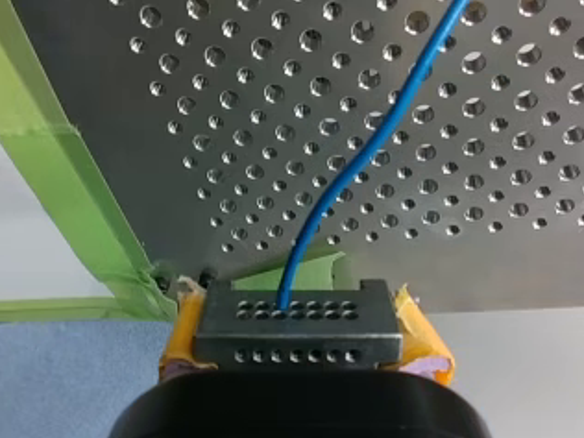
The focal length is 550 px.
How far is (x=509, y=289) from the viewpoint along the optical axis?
30.9 centimetres

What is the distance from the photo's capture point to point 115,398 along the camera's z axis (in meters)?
0.44

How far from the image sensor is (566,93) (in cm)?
22.6

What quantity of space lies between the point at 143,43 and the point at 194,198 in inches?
3.32

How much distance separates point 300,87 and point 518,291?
0.17m

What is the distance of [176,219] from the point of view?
30.1cm

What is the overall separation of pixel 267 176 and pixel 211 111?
4.2cm

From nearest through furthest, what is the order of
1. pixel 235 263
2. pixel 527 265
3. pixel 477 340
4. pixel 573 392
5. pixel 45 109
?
1. pixel 45 109
2. pixel 527 265
3. pixel 235 263
4. pixel 477 340
5. pixel 573 392

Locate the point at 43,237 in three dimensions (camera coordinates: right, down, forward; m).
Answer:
(-0.147, 0.011, 0.328)

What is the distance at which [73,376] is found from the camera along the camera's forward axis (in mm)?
432

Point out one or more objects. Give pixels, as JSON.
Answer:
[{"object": "blue cable", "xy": [355, 167]}]

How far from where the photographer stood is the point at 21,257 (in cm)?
34.5

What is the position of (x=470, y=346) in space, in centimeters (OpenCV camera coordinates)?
(11.6, 8.3, 36.1)

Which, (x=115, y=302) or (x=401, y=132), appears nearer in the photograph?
(x=401, y=132)

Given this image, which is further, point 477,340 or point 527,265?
point 477,340

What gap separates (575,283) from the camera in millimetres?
300

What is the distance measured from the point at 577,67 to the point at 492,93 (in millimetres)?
31

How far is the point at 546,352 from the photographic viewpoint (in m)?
0.35
